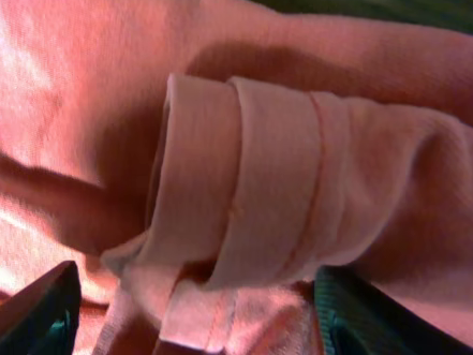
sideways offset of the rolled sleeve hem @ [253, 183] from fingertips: Right: 1.1 centimeters
